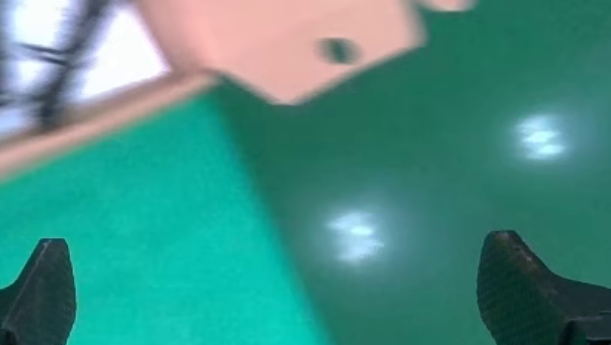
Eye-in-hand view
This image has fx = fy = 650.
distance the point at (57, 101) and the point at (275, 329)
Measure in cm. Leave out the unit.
21.5
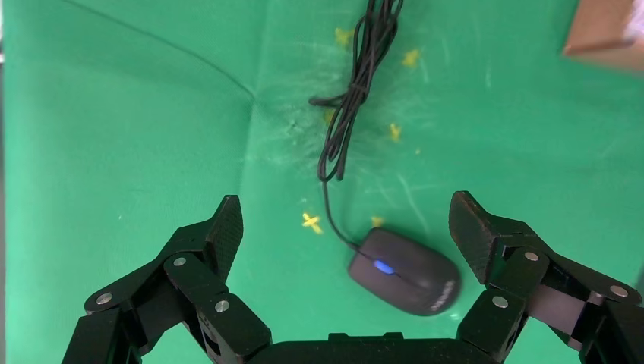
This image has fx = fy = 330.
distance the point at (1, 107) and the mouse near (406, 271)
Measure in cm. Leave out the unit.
31.8
